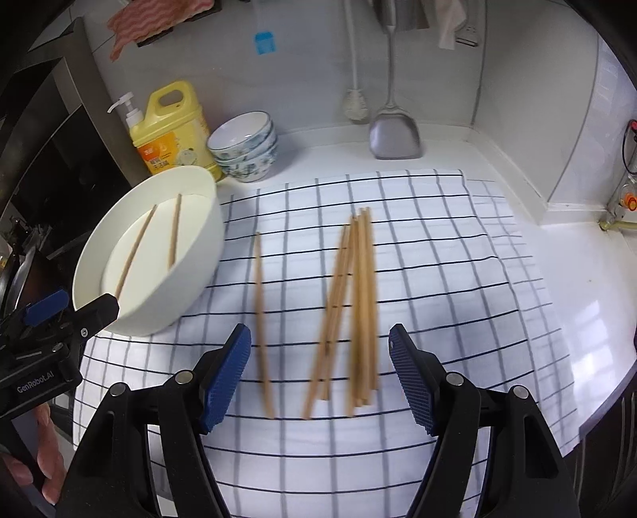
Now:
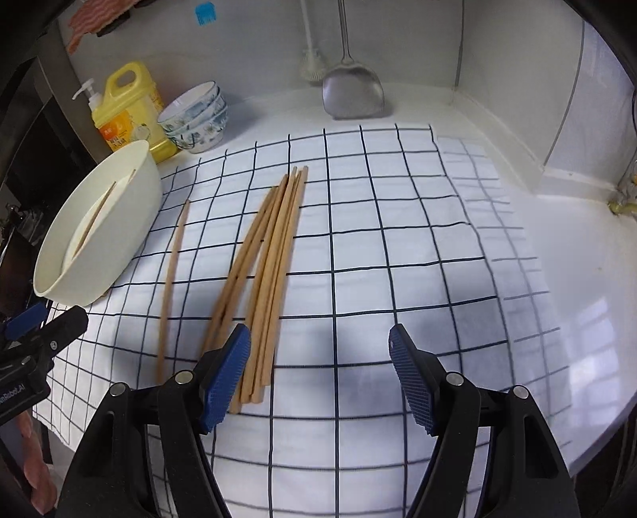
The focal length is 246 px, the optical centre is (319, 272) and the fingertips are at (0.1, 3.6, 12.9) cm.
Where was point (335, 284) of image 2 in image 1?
[414, 309]
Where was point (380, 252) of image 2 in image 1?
[440, 282]
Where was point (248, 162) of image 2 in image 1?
[312, 198]
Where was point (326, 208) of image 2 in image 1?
[395, 247]
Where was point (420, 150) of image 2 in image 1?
[456, 194]
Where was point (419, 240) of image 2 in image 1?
[465, 272]
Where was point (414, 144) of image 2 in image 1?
[450, 188]
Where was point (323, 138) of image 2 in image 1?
[378, 181]
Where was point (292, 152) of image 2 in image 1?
[353, 192]
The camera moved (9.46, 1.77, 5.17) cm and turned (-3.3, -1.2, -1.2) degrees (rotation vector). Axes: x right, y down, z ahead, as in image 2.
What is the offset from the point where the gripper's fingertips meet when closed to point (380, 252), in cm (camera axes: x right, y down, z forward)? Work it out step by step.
In image 1: (440, 282)
Lens distortion: too large to triangulate
Depth ≈ 20.8 cm
Right of the camera = (x - centre x) * depth / focal length = (380 - 319) * 20.8 / 246 = 5.2 cm
Down from the camera = (y - centre y) * depth / focal length = (252 - 272) * 20.8 / 246 = -1.7 cm
From the fingertips = (right, down, depth) - fingertips = (5.2, -1.7, 20.8) - (0.1, 3.6, 12.9) = (5.1, -5.3, 7.9) cm
Between the fingers? no
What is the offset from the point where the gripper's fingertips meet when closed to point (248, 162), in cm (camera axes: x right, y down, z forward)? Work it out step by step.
In image 1: (312, 198)
Lens distortion: too large to triangulate
Depth ≈ 29.4 cm
Right of the camera ≈ -9.6 cm
Down from the camera ≈ -14.6 cm
From the fingertips = (right, down, depth) - fingertips = (-9.6, -14.6, 29.4) - (0.1, 3.6, 12.9) = (-9.7, -18.2, 16.5) cm
Between the fingers? no
